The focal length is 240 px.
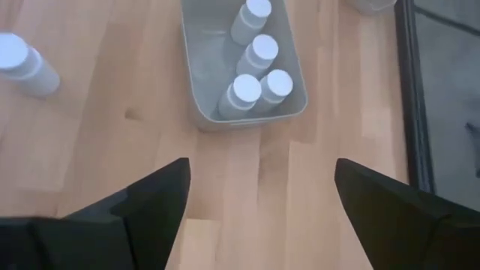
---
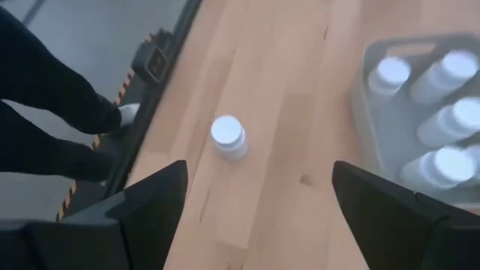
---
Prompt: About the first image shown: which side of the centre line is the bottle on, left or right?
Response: left

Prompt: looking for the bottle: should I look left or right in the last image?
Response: right

